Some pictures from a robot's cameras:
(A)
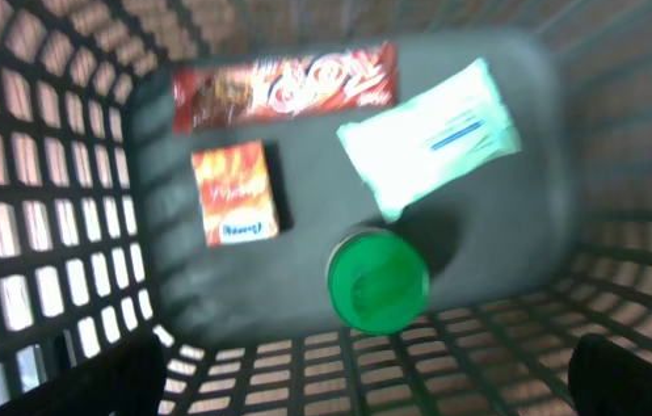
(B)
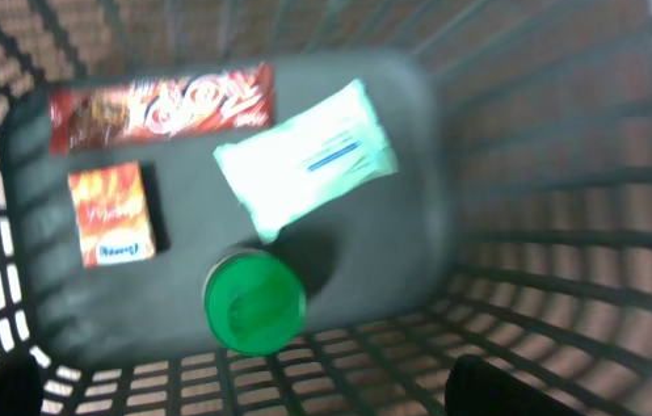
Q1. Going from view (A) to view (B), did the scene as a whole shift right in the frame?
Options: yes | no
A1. no

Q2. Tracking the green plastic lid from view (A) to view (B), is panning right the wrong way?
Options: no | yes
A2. yes

